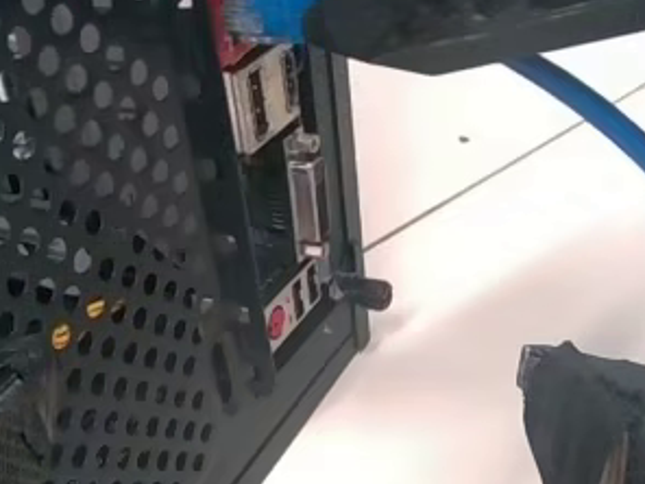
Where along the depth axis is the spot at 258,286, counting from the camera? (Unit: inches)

8.3

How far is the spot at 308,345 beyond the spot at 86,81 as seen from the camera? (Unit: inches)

3.9

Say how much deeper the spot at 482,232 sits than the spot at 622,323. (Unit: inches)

2.1

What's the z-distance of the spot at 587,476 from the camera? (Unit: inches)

3.5

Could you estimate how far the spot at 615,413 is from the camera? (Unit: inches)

3.2

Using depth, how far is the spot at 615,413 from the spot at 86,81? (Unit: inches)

4.2

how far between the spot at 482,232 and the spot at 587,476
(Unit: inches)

9.7

